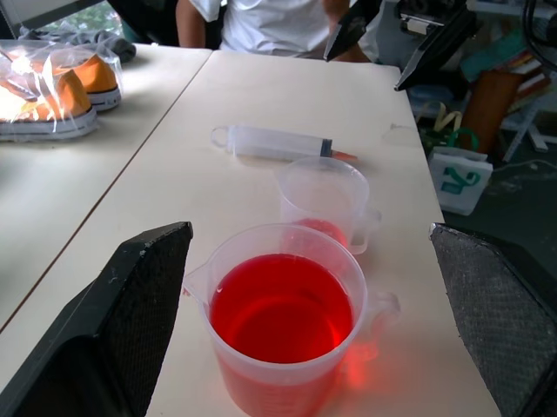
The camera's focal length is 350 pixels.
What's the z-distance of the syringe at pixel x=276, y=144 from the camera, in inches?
17.1 in
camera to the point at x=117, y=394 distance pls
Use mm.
62 mm
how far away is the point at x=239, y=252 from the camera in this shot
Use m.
0.220 m
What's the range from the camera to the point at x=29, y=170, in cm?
39.7 cm
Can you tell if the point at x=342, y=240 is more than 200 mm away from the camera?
yes
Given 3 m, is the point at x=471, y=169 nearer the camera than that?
yes
